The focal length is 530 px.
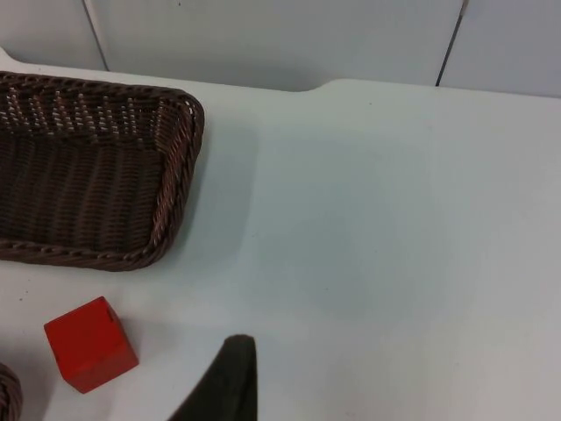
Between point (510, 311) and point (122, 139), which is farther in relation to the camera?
point (122, 139)

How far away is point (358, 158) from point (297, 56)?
0.142 m

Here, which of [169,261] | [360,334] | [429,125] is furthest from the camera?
[429,125]

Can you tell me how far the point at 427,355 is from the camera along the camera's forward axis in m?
0.451

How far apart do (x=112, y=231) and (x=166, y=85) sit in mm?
206

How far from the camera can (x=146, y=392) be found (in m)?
0.436

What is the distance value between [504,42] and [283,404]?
417 mm

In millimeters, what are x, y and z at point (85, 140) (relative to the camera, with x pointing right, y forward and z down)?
(-198, 551, -87)

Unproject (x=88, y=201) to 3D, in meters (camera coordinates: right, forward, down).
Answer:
(-0.183, 0.513, -0.023)

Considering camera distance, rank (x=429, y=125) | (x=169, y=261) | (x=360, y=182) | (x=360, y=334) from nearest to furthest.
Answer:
(x=360, y=334)
(x=169, y=261)
(x=360, y=182)
(x=429, y=125)

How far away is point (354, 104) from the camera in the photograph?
600 mm

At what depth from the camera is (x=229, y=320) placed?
468 mm

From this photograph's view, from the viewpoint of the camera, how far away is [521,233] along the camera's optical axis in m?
0.513

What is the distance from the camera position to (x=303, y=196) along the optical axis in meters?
0.536

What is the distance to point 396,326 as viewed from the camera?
1.524 ft

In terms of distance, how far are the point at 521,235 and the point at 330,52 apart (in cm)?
27.8

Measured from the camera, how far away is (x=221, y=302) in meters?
0.477

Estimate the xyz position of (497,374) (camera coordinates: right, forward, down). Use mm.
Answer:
(179, 443, 123)

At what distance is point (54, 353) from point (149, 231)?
0.136 metres

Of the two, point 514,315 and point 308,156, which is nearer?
point 514,315

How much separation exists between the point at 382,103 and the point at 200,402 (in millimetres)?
557

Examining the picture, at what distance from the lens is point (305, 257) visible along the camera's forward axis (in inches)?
19.67

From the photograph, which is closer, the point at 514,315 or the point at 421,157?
the point at 514,315
